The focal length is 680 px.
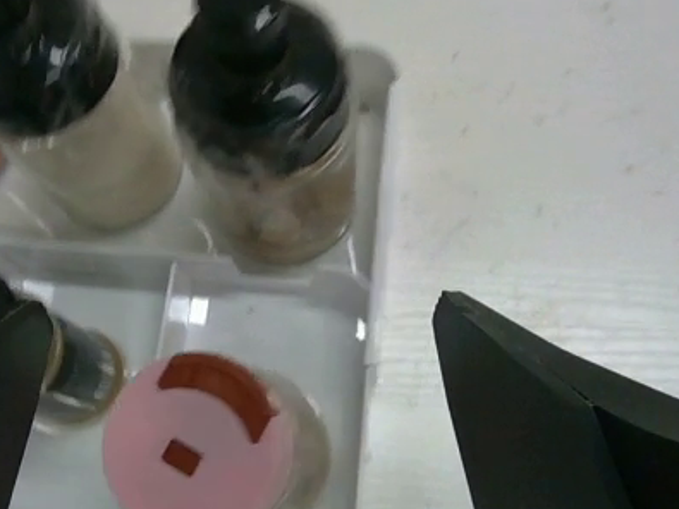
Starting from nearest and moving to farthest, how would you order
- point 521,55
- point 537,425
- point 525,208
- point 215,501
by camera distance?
1. point 537,425
2. point 215,501
3. point 525,208
4. point 521,55

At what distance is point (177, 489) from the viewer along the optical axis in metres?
0.166

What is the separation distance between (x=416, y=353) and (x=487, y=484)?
167mm

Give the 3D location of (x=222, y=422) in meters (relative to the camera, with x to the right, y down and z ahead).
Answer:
(-0.029, 0.042, 0.169)

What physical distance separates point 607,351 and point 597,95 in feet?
0.392

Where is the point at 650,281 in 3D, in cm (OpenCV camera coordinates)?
(12.8, 1.1, 29.6)

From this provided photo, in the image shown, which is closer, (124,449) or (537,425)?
(537,425)

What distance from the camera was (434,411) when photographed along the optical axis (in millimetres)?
280

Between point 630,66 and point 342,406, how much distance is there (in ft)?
0.681

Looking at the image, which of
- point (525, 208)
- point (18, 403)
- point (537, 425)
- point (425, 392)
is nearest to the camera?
point (537, 425)

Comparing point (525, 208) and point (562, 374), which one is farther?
point (525, 208)

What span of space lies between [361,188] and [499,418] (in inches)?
8.06

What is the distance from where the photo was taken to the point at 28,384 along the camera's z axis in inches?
5.16

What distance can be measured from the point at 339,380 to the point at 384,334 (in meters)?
0.027

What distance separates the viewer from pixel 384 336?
289mm

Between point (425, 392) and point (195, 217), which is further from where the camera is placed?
point (195, 217)

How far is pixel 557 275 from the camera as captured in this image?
0.297m

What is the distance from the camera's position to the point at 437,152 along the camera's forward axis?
31.7 centimetres

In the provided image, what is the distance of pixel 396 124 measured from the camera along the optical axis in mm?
317

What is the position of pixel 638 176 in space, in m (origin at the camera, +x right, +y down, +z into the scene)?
(0.130, -0.035, 0.311)

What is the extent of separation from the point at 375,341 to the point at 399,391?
23mm

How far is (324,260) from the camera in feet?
0.977

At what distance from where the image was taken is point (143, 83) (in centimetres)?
31.9
